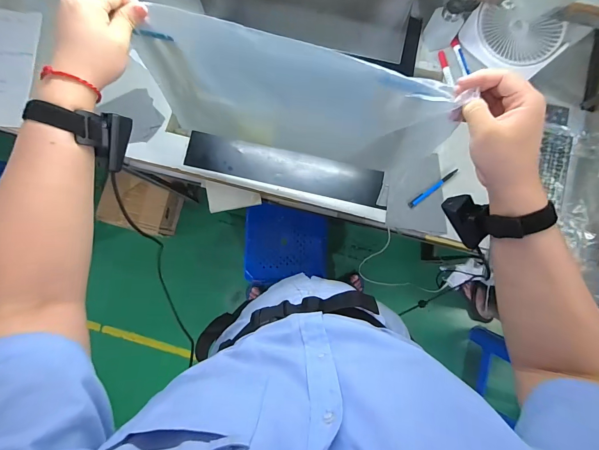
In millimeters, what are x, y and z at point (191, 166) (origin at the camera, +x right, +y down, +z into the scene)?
(-255, -138, 747)

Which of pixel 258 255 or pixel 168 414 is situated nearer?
pixel 168 414

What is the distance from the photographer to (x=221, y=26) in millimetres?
364

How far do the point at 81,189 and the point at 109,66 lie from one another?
14.1 cm

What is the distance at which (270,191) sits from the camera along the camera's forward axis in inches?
28.89

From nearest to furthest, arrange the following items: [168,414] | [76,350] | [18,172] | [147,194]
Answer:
[168,414] < [76,350] < [18,172] < [147,194]

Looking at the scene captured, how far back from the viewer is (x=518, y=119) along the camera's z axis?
311 mm

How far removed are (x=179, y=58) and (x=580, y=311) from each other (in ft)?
1.874

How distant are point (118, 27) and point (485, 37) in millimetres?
743

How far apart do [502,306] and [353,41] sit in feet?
2.248

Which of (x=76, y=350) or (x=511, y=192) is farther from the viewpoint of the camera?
(x=511, y=192)

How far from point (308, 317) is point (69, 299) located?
24.8cm

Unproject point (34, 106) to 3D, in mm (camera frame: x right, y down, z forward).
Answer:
(-269, -120, 322)

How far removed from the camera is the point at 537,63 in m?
0.670

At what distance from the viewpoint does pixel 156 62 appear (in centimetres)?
45.9

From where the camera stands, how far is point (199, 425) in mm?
223

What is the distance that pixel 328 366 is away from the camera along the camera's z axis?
0.314 metres

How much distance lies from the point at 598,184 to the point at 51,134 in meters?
1.017

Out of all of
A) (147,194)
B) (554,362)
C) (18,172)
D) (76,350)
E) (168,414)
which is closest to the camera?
(168,414)

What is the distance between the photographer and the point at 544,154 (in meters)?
0.739

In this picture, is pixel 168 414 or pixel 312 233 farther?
pixel 312 233

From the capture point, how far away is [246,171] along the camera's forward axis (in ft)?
2.419

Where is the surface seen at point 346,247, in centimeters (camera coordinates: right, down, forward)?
(22.6, 10.9, 151.2)
